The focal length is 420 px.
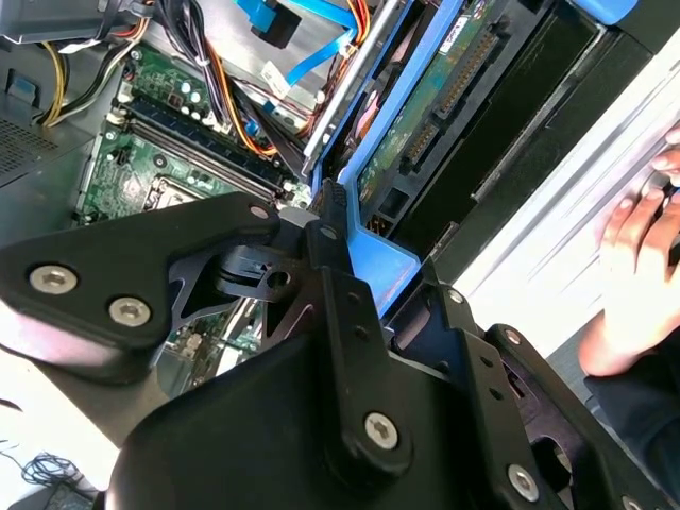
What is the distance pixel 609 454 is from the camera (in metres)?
0.090

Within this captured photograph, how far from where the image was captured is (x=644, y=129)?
0.360 metres

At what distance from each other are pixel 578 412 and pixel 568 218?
0.351 metres

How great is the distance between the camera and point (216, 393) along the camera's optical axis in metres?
0.066

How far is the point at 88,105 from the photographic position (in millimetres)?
348

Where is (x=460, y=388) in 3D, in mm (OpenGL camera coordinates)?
(26, -29, -89)

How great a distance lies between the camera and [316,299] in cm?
9.2

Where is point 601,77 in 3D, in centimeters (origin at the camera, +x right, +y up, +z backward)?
(11.1, 7.4, -17.6)

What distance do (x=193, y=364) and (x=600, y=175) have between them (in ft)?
1.406

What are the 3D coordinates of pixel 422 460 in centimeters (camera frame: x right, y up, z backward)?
(1.4, -3.6, -7.1)

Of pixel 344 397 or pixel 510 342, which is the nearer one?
pixel 344 397

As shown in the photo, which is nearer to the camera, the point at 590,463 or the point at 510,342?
the point at 590,463

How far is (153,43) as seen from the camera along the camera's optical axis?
32.1cm

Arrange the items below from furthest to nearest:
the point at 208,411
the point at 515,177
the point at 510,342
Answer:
1. the point at 515,177
2. the point at 510,342
3. the point at 208,411

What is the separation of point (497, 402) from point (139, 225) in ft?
0.266

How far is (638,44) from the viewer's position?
0.557ft

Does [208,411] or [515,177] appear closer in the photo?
[208,411]

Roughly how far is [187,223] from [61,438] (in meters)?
0.047

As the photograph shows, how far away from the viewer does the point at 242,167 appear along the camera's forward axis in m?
0.352

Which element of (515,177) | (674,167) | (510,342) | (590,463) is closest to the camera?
(590,463)

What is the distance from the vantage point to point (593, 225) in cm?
40.5

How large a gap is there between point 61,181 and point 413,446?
0.376 meters

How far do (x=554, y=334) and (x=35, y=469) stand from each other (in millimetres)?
2230
